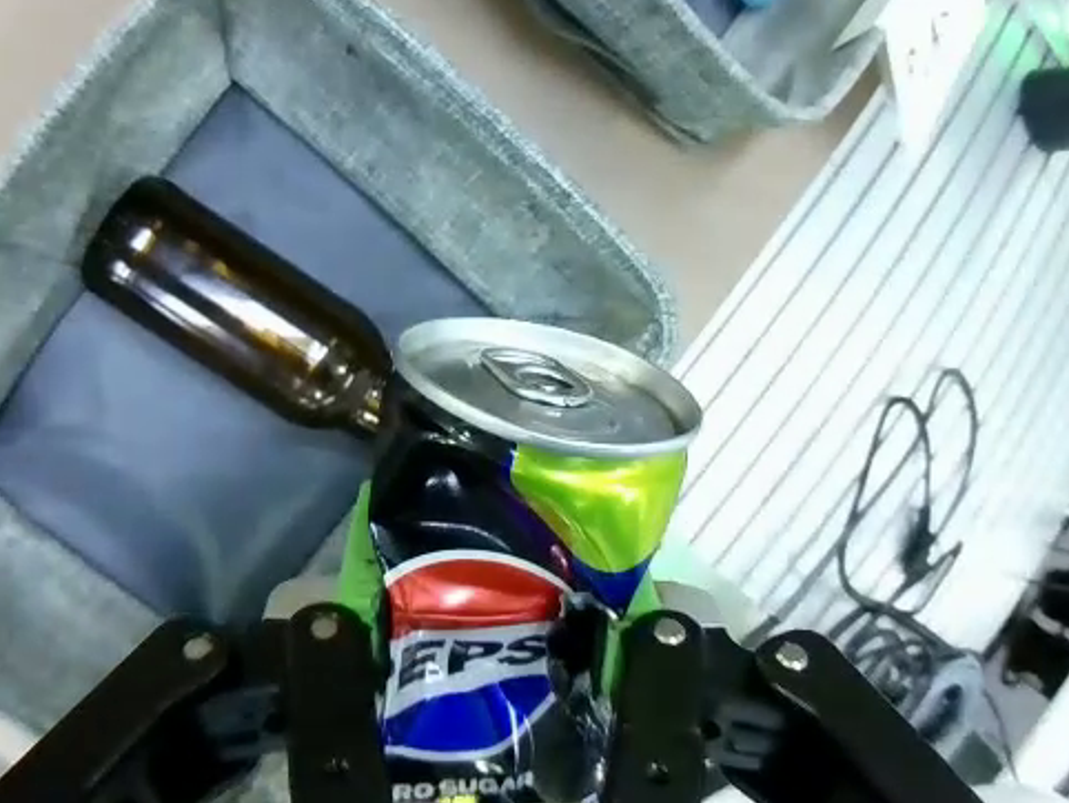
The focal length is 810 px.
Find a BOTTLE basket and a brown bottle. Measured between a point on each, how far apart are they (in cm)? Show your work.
BOTTLE basket: at (21, 196), depth ≈ 23.5 cm
Brown bottle: at (229, 313), depth ≈ 30.2 cm
Offset in the image plane ≈ 6.6 cm
Depth offset = 30.2 − 23.5 = 6.7 cm
Straight-line distance = √(offset in the image plane² + depth offset²) = √(6.6² + 6.7²) = 9.4 cm
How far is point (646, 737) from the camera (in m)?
0.088
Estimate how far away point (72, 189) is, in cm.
26.3
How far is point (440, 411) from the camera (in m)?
0.124
